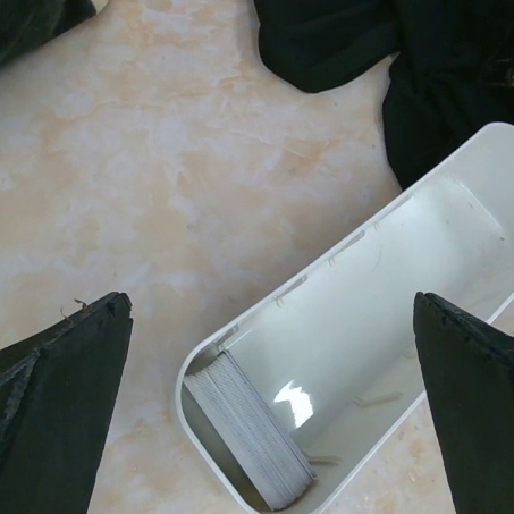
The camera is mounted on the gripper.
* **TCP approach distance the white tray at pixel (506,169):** 226 millimetres
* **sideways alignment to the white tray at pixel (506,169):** right 196 millimetres
